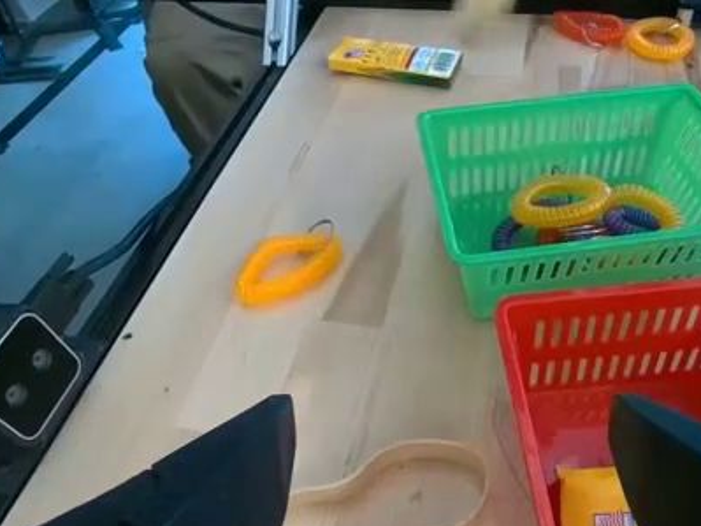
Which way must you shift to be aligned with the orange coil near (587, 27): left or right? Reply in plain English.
Easy: right.
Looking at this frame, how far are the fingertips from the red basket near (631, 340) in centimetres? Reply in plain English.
Close to 15.2 cm.
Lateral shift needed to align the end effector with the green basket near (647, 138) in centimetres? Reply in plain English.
My estimate is 12.4 cm to the right.
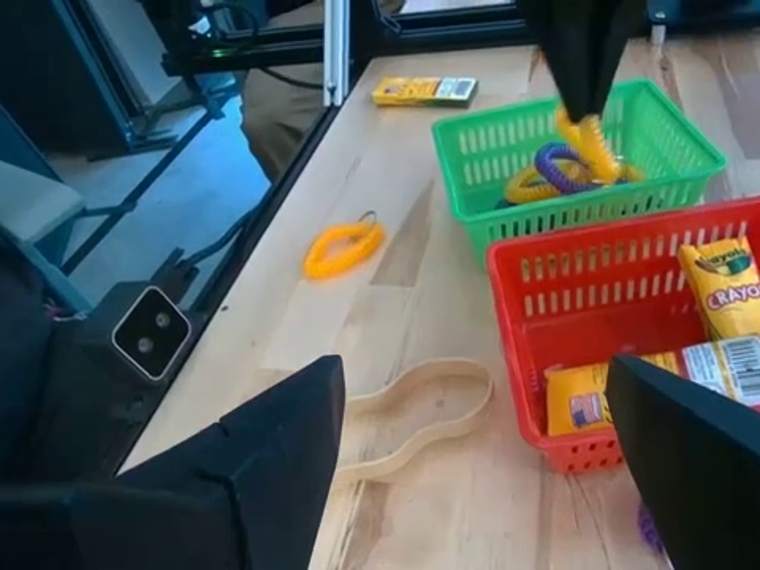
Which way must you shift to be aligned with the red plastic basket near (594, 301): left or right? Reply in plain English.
Easy: right.
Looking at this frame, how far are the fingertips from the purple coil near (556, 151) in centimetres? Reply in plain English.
Close to 25.1 cm.
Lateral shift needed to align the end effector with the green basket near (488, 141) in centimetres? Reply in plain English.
My estimate is 2.5 cm to the right.
